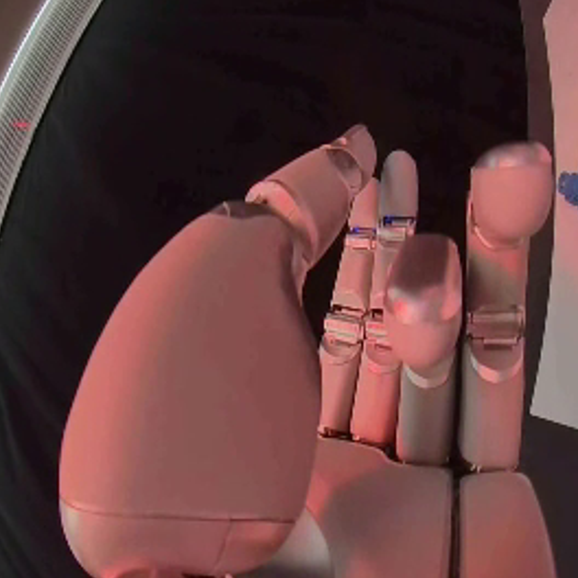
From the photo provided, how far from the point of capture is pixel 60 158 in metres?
0.923

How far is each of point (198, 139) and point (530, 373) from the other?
2.578ft

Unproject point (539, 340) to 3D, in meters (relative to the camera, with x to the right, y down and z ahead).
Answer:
(0.232, 0.042, 0.217)

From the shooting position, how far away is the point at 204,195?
68.9 centimetres

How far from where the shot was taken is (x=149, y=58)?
2.833ft

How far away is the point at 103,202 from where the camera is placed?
79.1cm

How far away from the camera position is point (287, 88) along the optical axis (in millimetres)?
676

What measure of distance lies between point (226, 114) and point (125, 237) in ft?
1.247

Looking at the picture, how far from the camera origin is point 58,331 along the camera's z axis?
768mm

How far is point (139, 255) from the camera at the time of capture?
719mm

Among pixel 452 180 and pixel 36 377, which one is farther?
pixel 36 377

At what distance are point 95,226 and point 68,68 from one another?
3.070 feet

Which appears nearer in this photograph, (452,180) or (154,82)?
(452,180)

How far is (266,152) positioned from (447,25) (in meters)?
0.556

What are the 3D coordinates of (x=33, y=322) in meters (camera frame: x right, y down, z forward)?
(-0.882, 0.109, 0.812)

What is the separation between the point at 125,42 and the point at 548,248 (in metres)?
1.404

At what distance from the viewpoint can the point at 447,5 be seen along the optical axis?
59.3cm

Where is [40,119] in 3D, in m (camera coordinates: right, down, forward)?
(-1.238, -0.649, 1.075)

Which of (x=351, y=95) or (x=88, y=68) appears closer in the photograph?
(x=351, y=95)

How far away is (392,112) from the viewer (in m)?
0.594

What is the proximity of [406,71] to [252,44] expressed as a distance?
1.416ft
